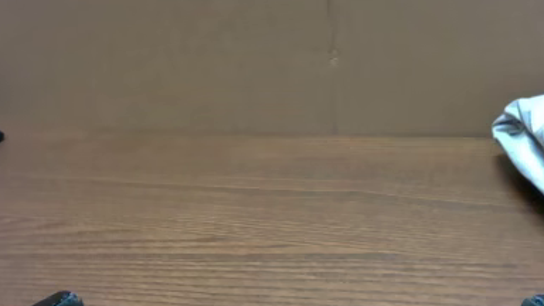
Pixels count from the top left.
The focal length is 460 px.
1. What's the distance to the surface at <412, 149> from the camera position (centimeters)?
58.2
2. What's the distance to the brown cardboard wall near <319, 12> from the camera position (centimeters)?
57.1
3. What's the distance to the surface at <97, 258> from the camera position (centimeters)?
44.8
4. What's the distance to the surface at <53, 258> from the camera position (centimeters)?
45.6
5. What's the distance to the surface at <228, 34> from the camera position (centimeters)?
62.2
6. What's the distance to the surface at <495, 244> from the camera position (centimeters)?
39.6
